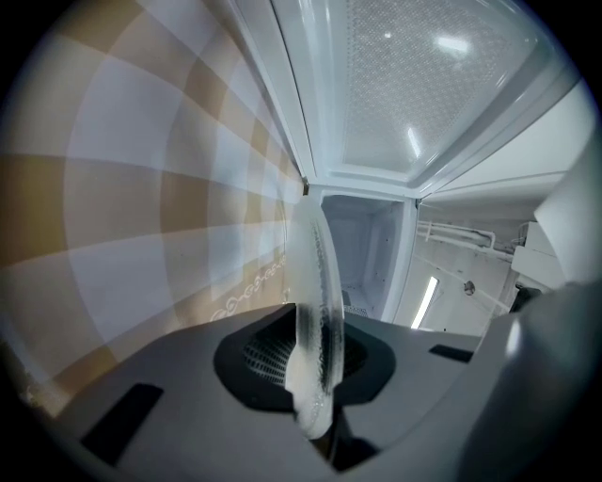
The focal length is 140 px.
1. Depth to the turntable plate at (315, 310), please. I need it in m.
0.088 m.
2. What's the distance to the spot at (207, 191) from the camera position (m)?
0.076 m.
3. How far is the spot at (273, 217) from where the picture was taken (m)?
0.181 m.
